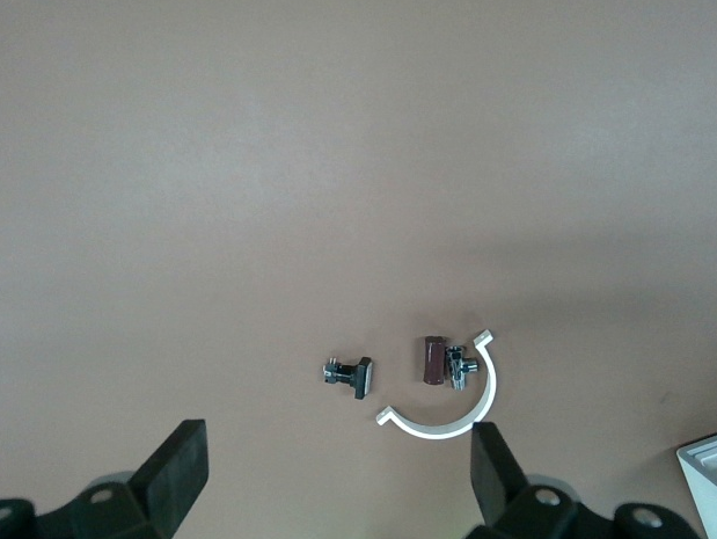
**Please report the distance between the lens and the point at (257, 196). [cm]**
59.8

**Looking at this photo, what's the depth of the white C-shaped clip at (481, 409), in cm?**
61.1

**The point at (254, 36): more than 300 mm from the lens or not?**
yes

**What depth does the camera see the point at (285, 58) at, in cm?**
56.8

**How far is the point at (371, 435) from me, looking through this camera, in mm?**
644

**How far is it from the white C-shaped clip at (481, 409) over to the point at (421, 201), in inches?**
11.7

